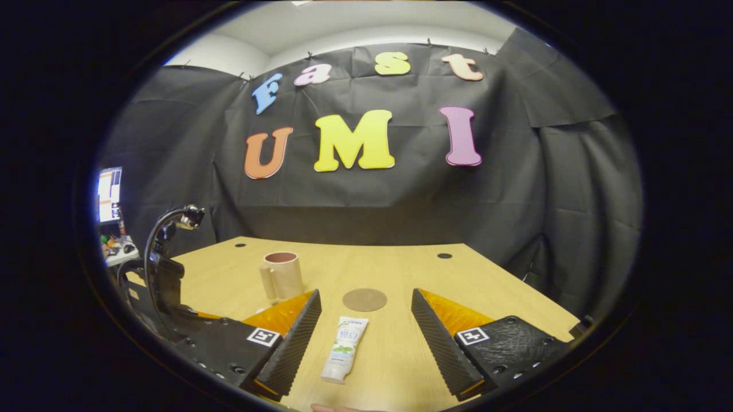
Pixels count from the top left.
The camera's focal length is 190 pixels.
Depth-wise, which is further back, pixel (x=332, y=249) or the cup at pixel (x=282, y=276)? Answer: Pixel (x=332, y=249).
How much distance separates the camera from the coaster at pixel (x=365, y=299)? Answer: 33.6 centimeters.
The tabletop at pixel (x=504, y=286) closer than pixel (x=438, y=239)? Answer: Yep.
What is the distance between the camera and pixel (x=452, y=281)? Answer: 38.3 centimeters.
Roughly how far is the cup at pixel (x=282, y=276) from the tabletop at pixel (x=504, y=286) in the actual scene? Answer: 49.7 centimeters.
